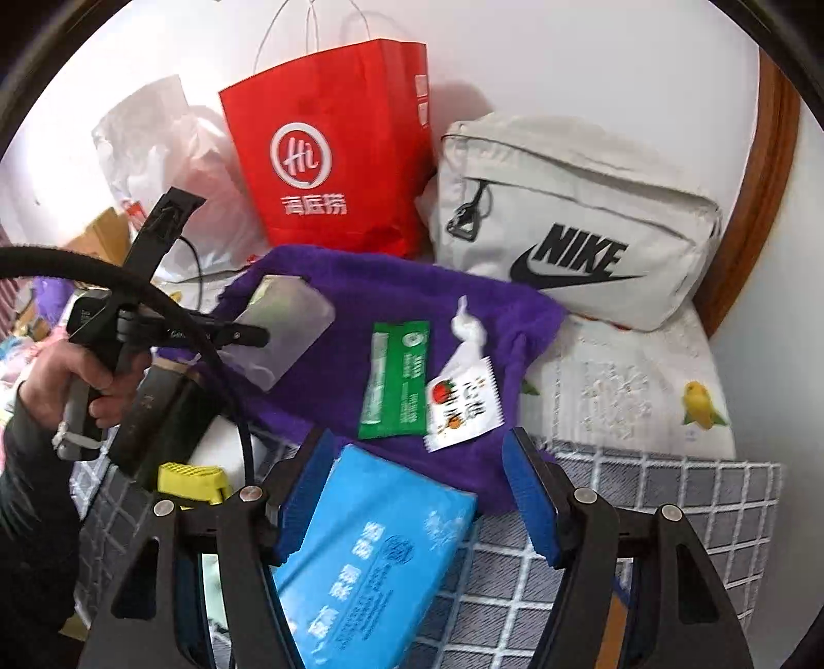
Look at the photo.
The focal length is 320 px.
(1) To touch the green sachet at x=396, y=382, would the camera have to travel farther than the blue tissue pack is from it?
[A] yes [B] no
Solution: [A] yes
(2) Moving at the same steady speed straight from the camera, which could the gripper reach last, the green sachet at x=396, y=382 or the blue tissue pack?
[A] the blue tissue pack [B] the green sachet
Solution: [B] the green sachet
